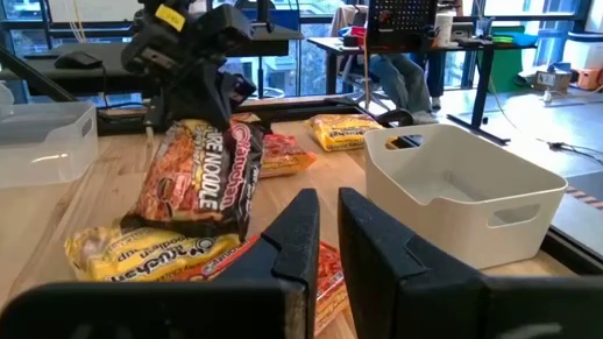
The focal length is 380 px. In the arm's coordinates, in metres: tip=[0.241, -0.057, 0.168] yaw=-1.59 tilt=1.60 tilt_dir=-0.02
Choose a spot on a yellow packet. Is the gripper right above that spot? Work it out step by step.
Yellow packet: pixel (143, 252)
Where the gripper would land: below the image
Offset right in the image ≈ -0.139 m
Offset up in the image ≈ 0.180 m
Image right, in the arm's axes = (cos(yaw), sin(yaw)) = (cos(-1.59), sin(-1.59)) = (-0.019, -1.000)
Image up, in the arm's axes = (-sin(yaw), cos(yaw)) = (1.000, -0.019)
Move = offset right × image right + offset up × image up = -0.139 × (-0.019, -1.000) + 0.180 × (1.000, -0.019) = (0.183, 0.136) m
New position = tip + move = (0.241, -0.057) + (0.183, 0.136) = (0.424, 0.079) m
Distance to move = √(0.183² + 0.136²) = 0.228 m
Lined up (within 0.02 m)? 0.228 ≥ 0.02, so no
